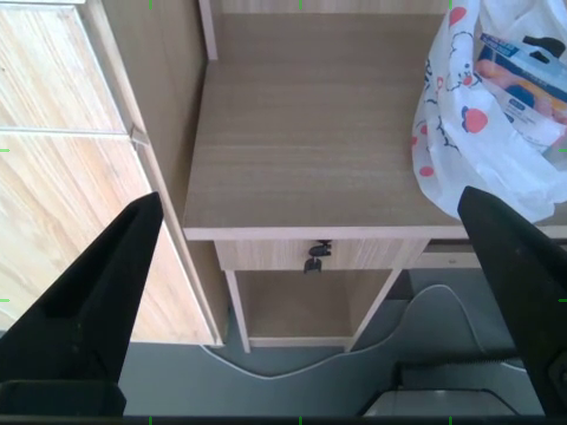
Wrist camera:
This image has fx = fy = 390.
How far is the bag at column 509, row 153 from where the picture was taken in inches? 16.4
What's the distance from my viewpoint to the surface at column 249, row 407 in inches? 40.0
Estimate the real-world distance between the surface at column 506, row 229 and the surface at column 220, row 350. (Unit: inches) 42.4
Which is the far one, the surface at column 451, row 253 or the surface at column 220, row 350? surface at column 220, row 350
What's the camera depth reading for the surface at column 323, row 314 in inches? 40.8
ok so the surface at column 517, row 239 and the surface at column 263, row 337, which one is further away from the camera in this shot surface at column 263, row 337
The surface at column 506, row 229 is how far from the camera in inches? 4.2
